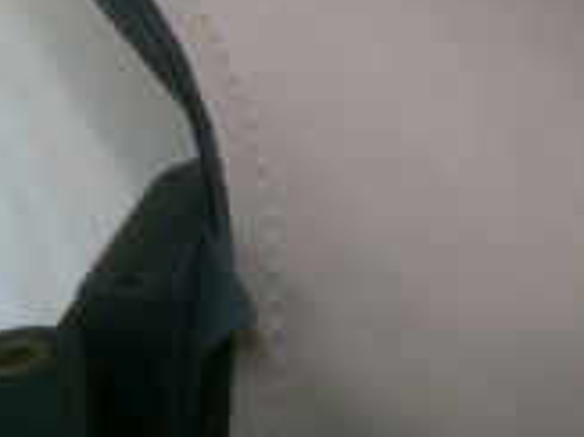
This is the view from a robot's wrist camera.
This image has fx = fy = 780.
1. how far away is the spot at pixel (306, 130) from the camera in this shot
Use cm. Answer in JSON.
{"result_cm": 8.6}
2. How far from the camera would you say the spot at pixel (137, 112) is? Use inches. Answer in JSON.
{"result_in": 6.5}
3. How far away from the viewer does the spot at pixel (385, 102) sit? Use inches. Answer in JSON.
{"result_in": 3.4}
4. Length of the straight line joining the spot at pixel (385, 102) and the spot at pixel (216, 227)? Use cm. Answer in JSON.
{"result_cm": 2.3}
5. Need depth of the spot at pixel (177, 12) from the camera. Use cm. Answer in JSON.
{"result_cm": 8.9}
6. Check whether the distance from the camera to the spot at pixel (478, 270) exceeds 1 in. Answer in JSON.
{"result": true}
